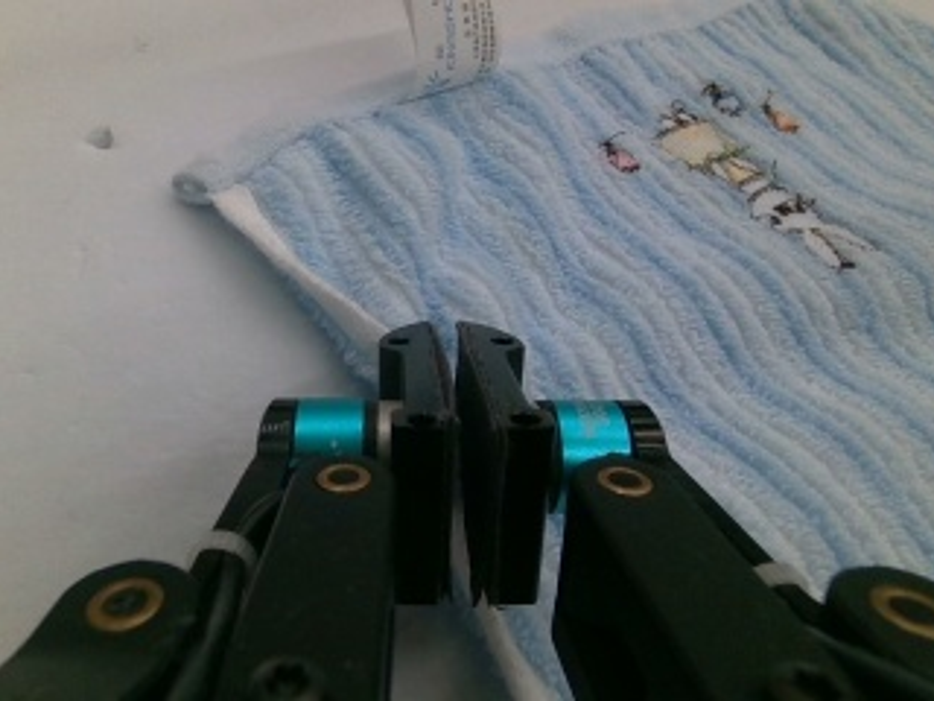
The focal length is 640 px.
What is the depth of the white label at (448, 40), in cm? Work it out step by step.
Actual size ≈ 2.1 cm
Edge pixels: (414, 47), (498, 32)
Apparent size = √((498 − 414)² + (47 − 32)²) = 85 px
Distance from the camera = focal length × actual size ÷ apparent size = 640 × 2.1 ÷ 85 = 15.8 cm
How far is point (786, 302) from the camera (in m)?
0.15
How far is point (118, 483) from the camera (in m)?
0.10
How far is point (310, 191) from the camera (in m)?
0.14
